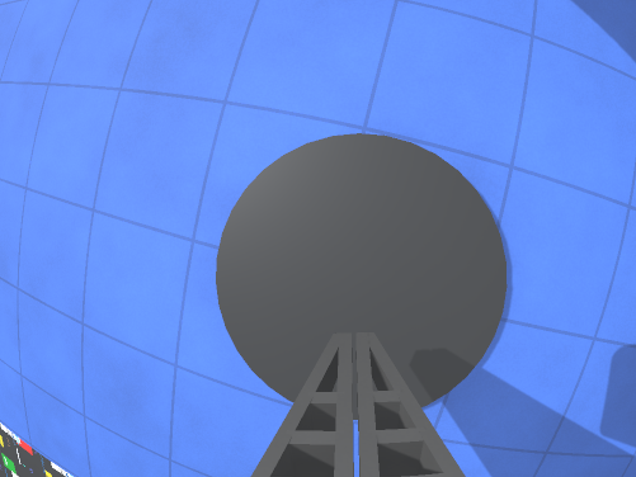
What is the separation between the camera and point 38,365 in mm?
152

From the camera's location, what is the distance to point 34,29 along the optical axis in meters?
0.142

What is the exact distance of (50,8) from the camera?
13.9 cm

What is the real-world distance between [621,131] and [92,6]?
226mm

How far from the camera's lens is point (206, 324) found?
0.133 meters

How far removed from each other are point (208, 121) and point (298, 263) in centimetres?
5.9

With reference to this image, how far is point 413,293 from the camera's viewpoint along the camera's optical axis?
0.116 metres

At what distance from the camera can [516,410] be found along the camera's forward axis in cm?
11.6

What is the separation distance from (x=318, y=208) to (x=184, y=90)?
6.7 centimetres

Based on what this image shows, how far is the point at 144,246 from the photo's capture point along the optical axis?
5.32 inches

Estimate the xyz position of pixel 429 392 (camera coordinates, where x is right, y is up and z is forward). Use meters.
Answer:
(0.036, -0.051, 0.117)

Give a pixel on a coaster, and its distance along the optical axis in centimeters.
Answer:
(362, 264), 11.8 centimeters

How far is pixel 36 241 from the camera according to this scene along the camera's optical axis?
14.6cm

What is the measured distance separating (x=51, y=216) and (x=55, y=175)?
0.018 meters

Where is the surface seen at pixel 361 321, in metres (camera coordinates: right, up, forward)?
(0.013, -0.026, 0.119)
